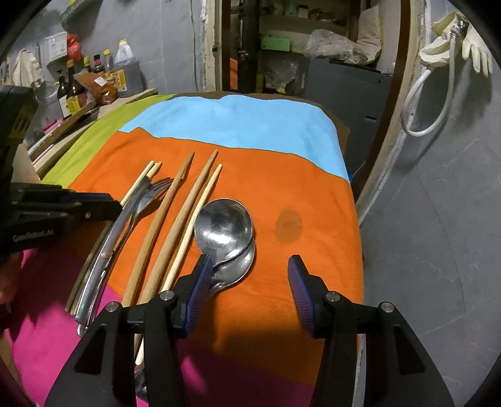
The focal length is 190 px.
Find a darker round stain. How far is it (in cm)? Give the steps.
Position in the image: (287, 226)
Endpoints: (275, 224), (302, 227)
Size in pixels = sqrt((302 - 275)**2 + (227 - 224)**2) = 27 px
True size ~ 2.1 cm
Distance = focal length * true size / size in pixels = 190 * 2.1 / 27 = 14.8 cm
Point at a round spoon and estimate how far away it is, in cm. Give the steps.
Position in the image: (223, 224)
Endpoints: (197, 243), (250, 215)
Size in pixels = sqrt((250 - 197)**2 + (243 - 215)**2) = 60 px
True size ~ 4.2 cm
Distance = focal length * true size / size in pixels = 190 * 4.2 / 60 = 13.3 cm
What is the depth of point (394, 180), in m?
0.642
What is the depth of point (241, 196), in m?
0.170
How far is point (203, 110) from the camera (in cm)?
28.8
